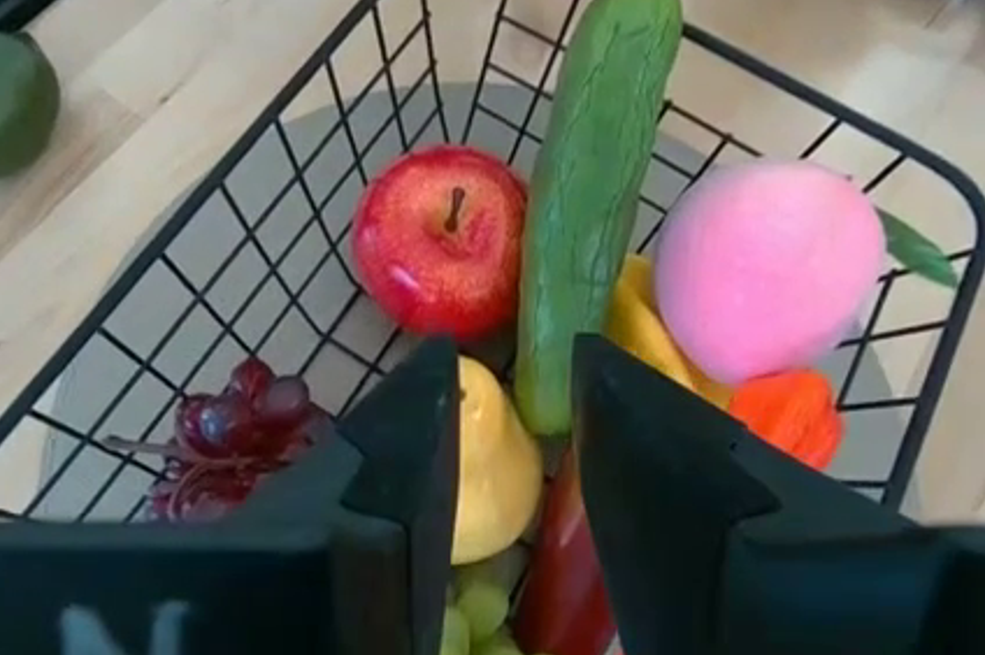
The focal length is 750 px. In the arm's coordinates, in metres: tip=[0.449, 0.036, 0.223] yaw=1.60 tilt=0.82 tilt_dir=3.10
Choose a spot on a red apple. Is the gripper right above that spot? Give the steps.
Red apple: at (444, 238)
Going straight down, the gripper lands at: (412, 540)
Error right in the image ~ 0.007 m
Error up in the image ~ 0.105 m
Image right, in the arm's axes = (cos(yaw), sin(yaw)) = (cos(1.60), sin(1.60)) = (-0.029, 1.000)
Image up, in the arm's axes = (-sin(yaw), cos(yaw)) = (-1.000, -0.029)
Move = error right * image right + error up * image up = 0.007 * (-0.029, 1.000) + 0.105 * (-1.000, -0.029) = (-0.105, 0.004) m
Goal = tip + move = (0.449, 0.036) + (-0.105, 0.004) = (0.344, 0.040) m
Distance to move = sqrt((-0.105)**2 + 0.004**2) = 0.105 m
Lined up (within 0.02 m)? 0.105 >= 0.02, so no
